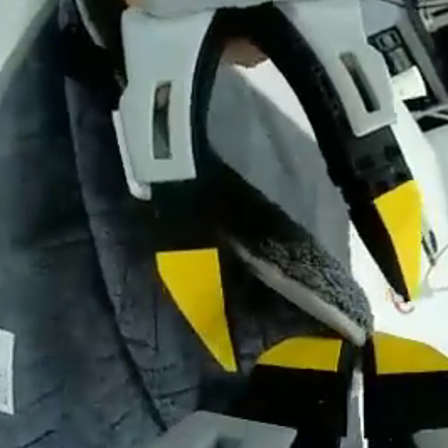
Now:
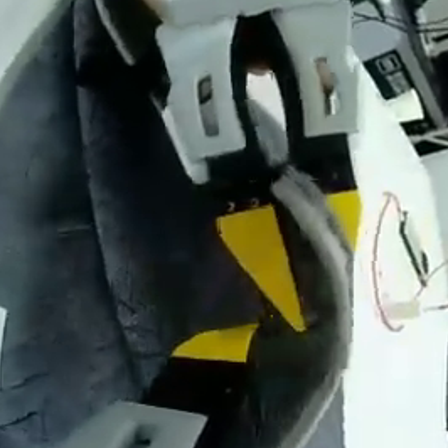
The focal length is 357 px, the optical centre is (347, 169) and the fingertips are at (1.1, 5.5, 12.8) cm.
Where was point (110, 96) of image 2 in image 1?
[102, 100]
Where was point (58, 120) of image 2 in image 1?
[48, 127]
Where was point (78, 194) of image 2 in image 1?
[72, 203]
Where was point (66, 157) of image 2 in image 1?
[58, 165]
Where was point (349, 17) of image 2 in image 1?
out of view
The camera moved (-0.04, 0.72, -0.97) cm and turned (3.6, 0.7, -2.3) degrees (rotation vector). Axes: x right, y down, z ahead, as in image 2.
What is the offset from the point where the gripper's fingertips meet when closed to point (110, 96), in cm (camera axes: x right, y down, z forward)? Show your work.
Same point in image 1: (102, 100)
Lens distortion: too large to triangulate
Estimated depth ≈ 17.4 cm
Right of the camera ≈ -14.1 cm
Down from the camera ≈ -4.3 cm
Offset = (right, down, depth) - fingertips = (-14.1, -4.3, 17.4) - (1.1, 5.5, 12.8) = (-15.2, -9.8, 4.6) cm
Would closing now pinch that exact spot? no
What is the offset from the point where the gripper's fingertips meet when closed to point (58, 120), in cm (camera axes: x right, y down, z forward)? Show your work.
Same point in image 1: (48, 127)
Lens distortion: too large to triangulate
Estimated depth ≈ 13.9 cm
Right of the camera ≈ -15.1 cm
Down from the camera ≈ -2.6 cm
Offset = (right, down, depth) - fingertips = (-15.1, -2.6, 13.9) - (1.1, 5.5, 12.8) = (-16.2, -8.1, 1.1) cm
Would closing now pinch that exact spot? no
